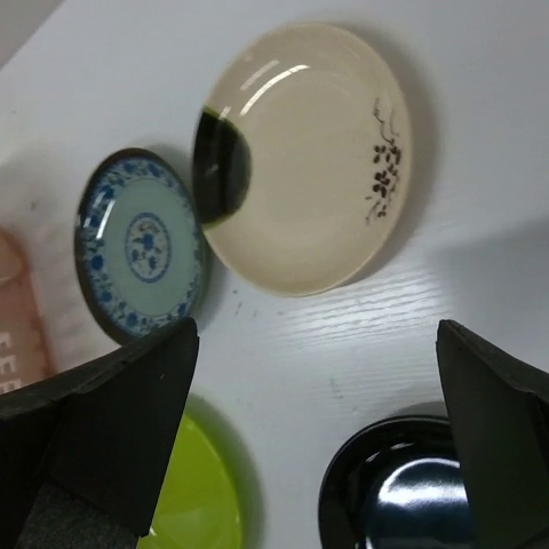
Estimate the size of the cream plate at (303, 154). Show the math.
Real size: about 15.2 cm
Edge pixels: (302, 24), (302, 294)
Apparent size = 294 - 24 = 270 px
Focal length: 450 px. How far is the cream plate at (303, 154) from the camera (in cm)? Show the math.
Distance from the camera = focal length * real size / apparent size = 450 * 15.2 / 270 = 25.3 cm
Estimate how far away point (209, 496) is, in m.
0.320
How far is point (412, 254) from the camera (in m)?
0.238
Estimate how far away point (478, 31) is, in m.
0.213
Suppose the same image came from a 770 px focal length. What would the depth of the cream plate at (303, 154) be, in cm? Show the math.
Distance from the camera = focal length * real size / apparent size = 770 * 15.2 / 270 = 43.3 cm
